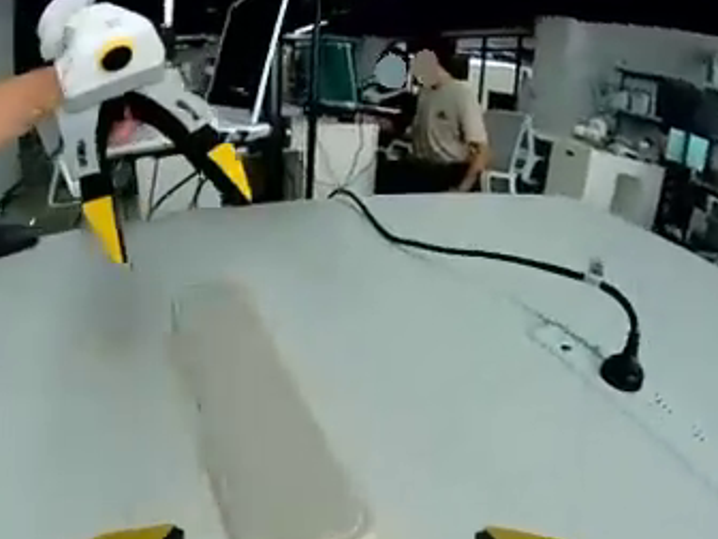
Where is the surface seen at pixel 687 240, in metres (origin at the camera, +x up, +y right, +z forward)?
(0.378, 3.032, 3.378)

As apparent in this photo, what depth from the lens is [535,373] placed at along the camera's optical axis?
1.024 ft

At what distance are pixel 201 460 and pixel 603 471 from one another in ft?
0.76

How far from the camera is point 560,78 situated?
4699mm

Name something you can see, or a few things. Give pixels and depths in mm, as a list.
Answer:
- counter (511,439): 246 mm
- person (451,125): 1974 mm

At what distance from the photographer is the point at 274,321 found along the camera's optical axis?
0.36 m

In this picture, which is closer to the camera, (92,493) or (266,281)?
(92,493)

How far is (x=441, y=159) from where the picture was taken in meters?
2.06

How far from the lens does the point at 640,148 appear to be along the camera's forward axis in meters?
3.55

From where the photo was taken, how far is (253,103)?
58.7 centimetres

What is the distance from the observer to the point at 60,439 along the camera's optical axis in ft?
0.69

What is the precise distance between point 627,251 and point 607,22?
5064 mm

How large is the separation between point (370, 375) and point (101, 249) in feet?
1.27

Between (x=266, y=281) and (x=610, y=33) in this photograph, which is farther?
(x=610, y=33)

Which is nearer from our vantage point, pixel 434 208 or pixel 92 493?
pixel 92 493

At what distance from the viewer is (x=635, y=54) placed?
3906mm

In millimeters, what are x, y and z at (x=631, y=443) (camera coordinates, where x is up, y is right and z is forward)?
(-107, 182, 241)

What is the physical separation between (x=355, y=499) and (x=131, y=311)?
0.27 m
